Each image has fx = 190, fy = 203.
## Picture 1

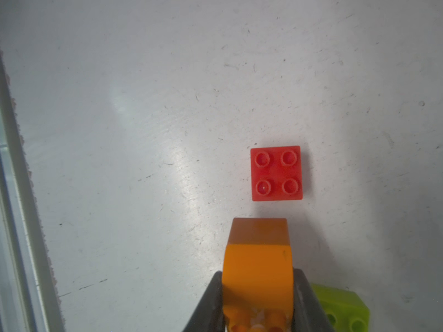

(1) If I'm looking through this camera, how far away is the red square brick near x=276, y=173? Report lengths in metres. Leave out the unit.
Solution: 0.110
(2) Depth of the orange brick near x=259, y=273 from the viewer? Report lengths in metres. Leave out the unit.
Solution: 0.075
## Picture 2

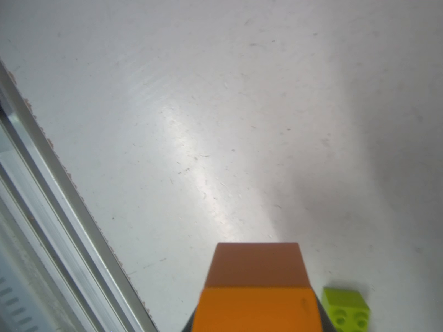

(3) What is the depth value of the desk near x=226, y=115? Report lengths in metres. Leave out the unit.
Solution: 0.143
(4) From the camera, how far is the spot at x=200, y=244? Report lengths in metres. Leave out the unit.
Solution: 0.162
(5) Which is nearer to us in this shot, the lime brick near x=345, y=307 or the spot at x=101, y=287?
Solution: lime brick near x=345, y=307
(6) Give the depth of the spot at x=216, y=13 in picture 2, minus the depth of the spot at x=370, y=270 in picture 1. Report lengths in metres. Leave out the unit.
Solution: 0.029
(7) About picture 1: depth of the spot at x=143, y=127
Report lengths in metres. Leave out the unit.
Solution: 0.155
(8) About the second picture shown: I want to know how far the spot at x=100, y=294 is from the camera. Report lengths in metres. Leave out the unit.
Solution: 0.188
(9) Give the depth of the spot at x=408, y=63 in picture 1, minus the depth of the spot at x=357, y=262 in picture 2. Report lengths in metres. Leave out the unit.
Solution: -0.022
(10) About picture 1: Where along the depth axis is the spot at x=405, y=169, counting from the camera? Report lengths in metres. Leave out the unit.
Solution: 0.107
